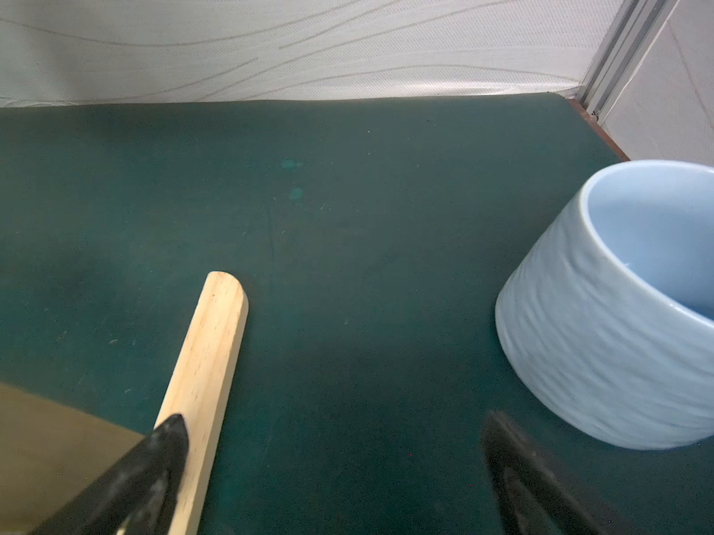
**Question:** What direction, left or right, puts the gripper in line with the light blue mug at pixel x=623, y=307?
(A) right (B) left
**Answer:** (A)

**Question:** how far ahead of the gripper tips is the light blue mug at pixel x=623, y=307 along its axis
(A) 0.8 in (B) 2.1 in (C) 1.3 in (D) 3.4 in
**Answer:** (C)

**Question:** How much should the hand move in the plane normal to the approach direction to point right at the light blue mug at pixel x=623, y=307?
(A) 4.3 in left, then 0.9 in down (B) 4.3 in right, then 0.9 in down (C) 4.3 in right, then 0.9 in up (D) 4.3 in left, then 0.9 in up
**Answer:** (C)

